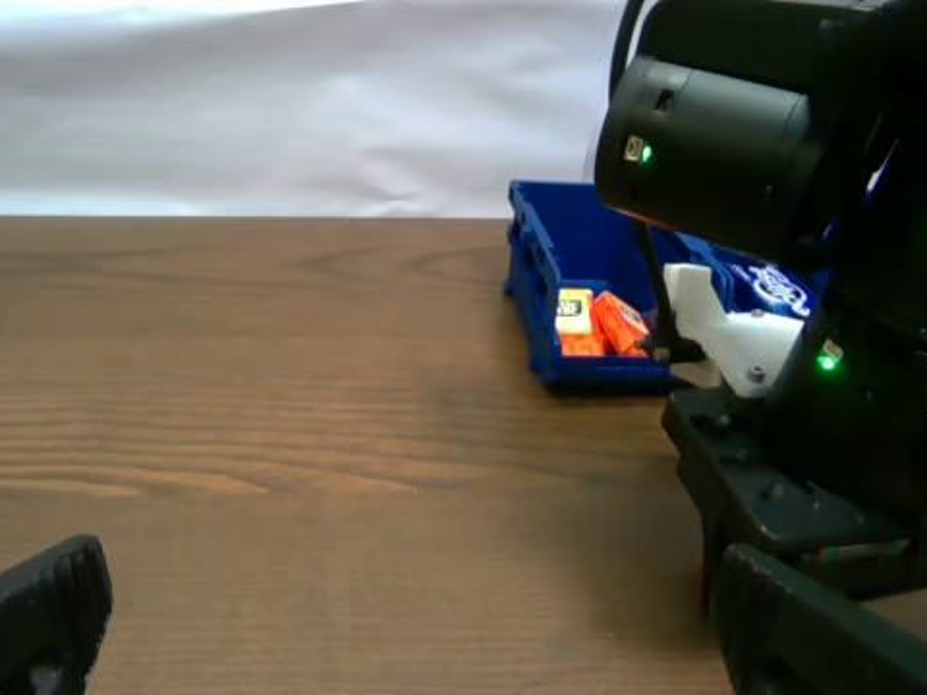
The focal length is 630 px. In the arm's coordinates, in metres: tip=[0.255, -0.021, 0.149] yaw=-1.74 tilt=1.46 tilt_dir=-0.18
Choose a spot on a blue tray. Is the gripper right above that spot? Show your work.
Blue tray: at (572, 238)
Where the gripper would land: below the image
Error right in the image ~ 0.117 m
Error up in the image ~ 0.397 m
Image right, in the arm's axes = (cos(yaw), sin(yaw)) = (cos(-1.74), sin(-1.74)) = (-0.168, -0.986)
Image up, in the arm's axes = (-sin(yaw), cos(yaw)) = (0.986, -0.168)
Move = error right * image right + error up * image up = 0.117 * (-0.168, -0.986) + 0.397 * (0.986, -0.168) = (0.372, -0.182) m
New position = tip + move = (0.255, -0.021) + (0.372, -0.182) = (0.627, -0.203) m
Distance to move = sqrt(0.372**2 + (-0.182)**2) = 0.414 m
Lined up (within 0.02 m)? 0.414 >= 0.02, so no
